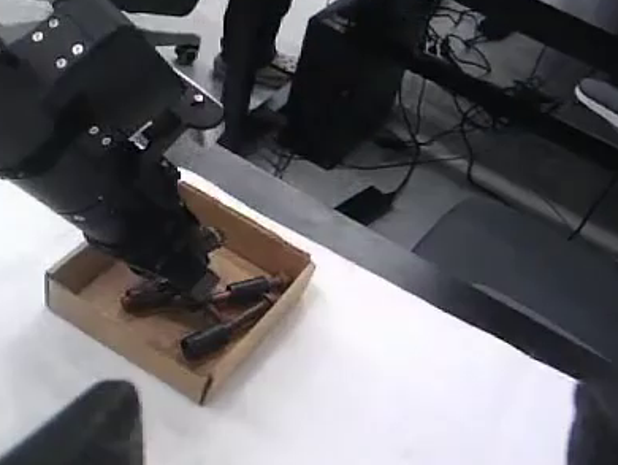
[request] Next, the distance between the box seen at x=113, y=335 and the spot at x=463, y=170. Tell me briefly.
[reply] Close to 1.6 meters.
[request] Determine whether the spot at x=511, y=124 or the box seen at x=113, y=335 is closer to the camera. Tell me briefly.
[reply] The box seen at x=113, y=335, I think.
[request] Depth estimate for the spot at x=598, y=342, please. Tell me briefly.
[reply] Maybe 1.2 meters.
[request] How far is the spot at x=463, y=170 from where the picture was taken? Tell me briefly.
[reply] Somewhere near 2.1 meters.
